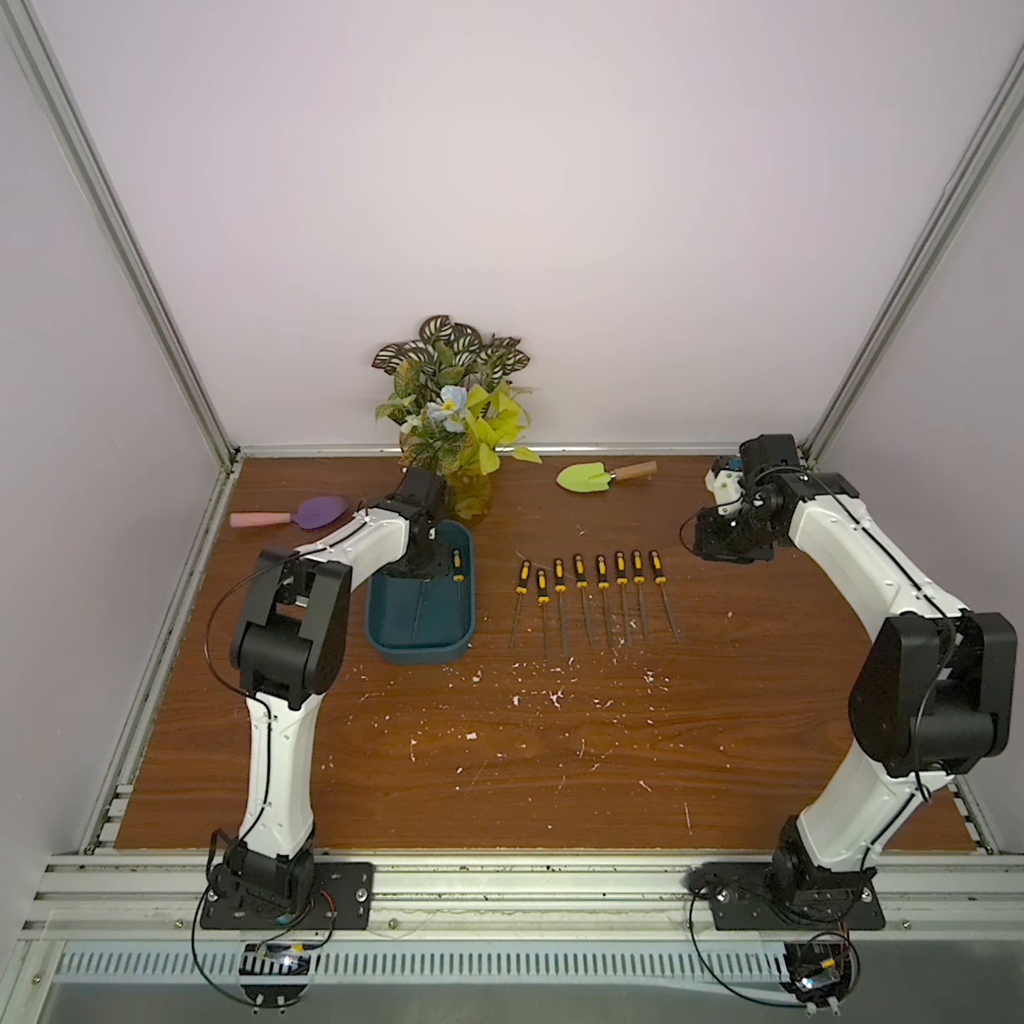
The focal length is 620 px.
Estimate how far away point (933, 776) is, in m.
0.523
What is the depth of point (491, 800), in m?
0.829
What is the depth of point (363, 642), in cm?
90.6
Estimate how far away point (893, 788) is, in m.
0.532
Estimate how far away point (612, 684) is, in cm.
92.6
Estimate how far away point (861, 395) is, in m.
1.128
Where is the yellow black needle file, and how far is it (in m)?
(526, 566), 1.051 m
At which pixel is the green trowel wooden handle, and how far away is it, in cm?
(591, 476), 119.0 cm
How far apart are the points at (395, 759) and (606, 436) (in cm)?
76.0
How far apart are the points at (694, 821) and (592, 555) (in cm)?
42.6
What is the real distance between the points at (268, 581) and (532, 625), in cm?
50.7
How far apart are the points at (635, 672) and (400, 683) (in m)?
0.357
